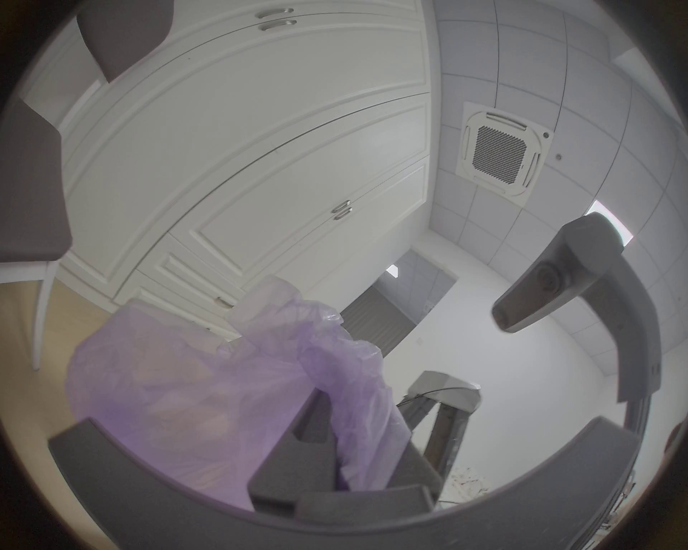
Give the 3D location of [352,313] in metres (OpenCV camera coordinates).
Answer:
(0.340, 1.434, 7.078)

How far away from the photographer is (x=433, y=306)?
15.593 feet

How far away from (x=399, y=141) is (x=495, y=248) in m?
2.233

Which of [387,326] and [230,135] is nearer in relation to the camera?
[230,135]

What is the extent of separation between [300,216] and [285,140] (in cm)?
30.8

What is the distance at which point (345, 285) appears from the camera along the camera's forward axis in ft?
8.088

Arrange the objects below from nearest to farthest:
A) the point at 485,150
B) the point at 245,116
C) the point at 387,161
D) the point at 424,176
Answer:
the point at 245,116 < the point at 387,161 < the point at 424,176 < the point at 485,150

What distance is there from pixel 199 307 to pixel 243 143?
66.5cm

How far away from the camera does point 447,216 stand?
8.129 feet

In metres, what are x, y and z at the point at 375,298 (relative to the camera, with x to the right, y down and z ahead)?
(1.209, 0.845, 6.996)

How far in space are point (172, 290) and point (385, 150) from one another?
1.110 m

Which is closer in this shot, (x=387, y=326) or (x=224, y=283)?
(x=224, y=283)

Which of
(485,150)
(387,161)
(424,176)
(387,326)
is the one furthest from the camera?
(387,326)

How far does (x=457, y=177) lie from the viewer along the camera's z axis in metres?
1.896

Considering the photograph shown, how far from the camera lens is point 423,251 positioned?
2847 mm

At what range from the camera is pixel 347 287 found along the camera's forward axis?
8.268 feet

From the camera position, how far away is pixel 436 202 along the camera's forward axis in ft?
8.125

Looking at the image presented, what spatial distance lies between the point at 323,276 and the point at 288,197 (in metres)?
0.550

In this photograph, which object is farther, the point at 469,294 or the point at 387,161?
the point at 469,294

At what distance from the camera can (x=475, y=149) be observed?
55.22 inches

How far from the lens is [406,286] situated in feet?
17.421

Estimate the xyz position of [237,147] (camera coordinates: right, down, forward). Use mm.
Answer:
(-318, -386, 439)

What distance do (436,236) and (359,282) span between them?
155.4 centimetres
